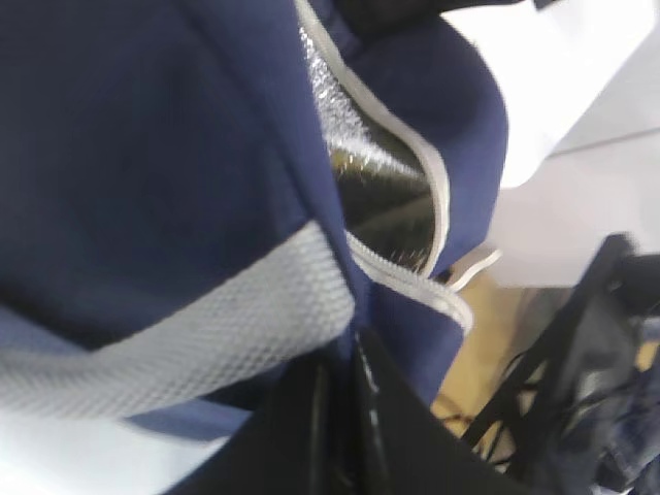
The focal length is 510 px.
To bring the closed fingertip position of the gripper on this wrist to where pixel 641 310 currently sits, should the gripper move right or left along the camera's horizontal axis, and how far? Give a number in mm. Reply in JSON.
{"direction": "right", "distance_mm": 335}

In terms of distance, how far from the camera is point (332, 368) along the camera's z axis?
0.320ft

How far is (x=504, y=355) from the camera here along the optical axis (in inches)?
65.16

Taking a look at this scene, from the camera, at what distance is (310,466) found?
6.6 centimetres

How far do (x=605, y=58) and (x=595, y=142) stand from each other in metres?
0.444

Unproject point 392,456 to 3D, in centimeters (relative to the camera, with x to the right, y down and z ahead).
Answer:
(0.8, 3.0, 6.8)

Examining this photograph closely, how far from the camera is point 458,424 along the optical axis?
2.080ft

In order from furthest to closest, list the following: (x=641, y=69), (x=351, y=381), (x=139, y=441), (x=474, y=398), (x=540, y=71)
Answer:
(x=474, y=398)
(x=641, y=69)
(x=540, y=71)
(x=139, y=441)
(x=351, y=381)

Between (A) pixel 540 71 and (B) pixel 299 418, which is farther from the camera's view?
(A) pixel 540 71

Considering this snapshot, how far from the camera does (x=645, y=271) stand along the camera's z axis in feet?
1.803

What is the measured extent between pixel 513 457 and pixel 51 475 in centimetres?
50.9

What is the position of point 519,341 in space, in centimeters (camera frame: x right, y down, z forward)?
(62.9, 37.3, 170.4)

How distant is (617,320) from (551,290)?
135.5 centimetres

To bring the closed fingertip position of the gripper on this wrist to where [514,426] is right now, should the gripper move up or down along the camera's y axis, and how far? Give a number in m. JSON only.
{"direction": "down", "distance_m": 0.195}

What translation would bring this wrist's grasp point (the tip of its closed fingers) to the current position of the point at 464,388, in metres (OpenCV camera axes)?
(0.399, 0.443, 1.410)

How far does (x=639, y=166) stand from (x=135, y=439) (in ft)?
3.429

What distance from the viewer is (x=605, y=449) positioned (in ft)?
1.979

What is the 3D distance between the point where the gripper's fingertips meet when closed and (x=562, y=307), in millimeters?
519

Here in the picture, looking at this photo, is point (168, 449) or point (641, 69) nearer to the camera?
point (168, 449)

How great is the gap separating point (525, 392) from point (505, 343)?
3.777 feet

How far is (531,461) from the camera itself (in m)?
0.566

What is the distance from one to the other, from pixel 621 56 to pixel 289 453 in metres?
0.717

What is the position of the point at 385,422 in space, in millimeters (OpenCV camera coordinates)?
(8, 29, 78)

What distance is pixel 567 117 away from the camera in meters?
0.549

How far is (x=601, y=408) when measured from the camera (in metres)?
0.577

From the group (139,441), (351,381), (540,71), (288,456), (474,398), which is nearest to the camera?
(288,456)

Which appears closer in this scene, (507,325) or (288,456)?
(288,456)
